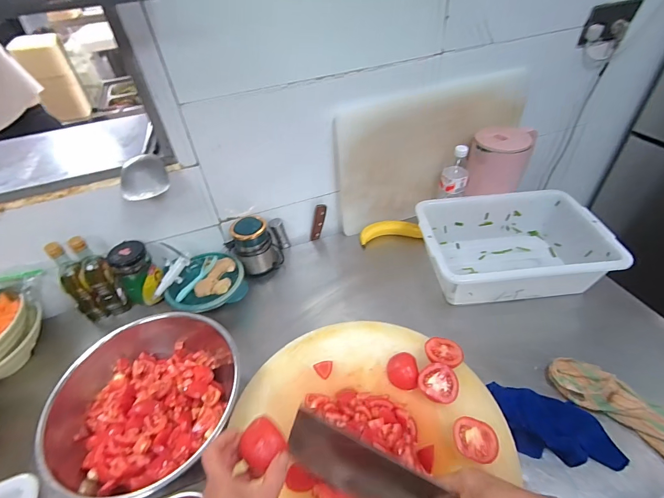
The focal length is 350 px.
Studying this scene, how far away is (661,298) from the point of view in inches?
53.71

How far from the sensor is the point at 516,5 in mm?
808

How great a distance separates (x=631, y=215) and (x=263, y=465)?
1.771 metres

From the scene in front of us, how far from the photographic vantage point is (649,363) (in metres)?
0.690

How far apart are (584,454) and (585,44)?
101.3 centimetres

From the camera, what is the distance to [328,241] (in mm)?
1025

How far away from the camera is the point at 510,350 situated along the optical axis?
72.0 centimetres

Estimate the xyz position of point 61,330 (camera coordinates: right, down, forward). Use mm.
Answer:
(-632, 190, 824)

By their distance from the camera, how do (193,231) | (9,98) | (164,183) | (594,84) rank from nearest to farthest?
(164,183), (193,231), (594,84), (9,98)

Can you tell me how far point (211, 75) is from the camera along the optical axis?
0.687 meters

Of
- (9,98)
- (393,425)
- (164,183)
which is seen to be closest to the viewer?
(393,425)

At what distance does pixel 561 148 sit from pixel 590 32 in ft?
1.123

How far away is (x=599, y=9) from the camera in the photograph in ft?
3.115

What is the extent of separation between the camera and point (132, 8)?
22.87 inches

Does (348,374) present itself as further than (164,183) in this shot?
No

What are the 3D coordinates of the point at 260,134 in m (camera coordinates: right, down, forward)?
(-0.161, -0.256, 0.792)

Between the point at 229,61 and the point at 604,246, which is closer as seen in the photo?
the point at 229,61

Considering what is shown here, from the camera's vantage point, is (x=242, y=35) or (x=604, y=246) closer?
(x=242, y=35)

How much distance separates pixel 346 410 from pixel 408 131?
2.259 ft

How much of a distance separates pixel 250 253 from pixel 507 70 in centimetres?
80.9

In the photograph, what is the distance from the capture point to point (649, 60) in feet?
3.475

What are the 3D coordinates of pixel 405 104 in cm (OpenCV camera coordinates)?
(18.3, -35.9, 87.6)

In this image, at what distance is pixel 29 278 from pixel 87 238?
15.0 cm
